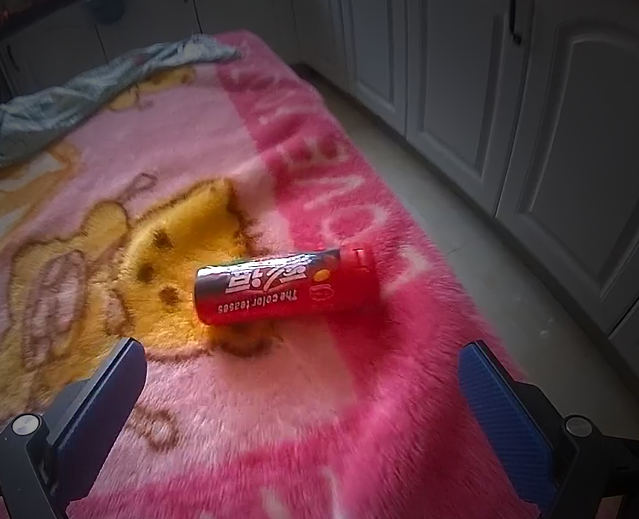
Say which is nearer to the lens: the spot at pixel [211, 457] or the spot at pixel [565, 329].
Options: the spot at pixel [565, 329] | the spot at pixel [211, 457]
the spot at pixel [211, 457]

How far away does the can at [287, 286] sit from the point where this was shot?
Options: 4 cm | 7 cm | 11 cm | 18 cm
18 cm

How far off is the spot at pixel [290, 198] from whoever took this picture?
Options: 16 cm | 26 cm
26 cm

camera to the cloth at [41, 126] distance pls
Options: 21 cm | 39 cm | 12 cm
39 cm

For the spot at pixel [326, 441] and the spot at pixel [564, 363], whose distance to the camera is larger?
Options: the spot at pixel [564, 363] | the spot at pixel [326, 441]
the spot at pixel [564, 363]

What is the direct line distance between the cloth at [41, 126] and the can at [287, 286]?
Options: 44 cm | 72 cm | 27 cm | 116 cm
44 cm

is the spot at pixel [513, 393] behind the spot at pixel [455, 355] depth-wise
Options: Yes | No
No

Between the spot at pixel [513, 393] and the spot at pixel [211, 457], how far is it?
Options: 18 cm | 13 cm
13 cm

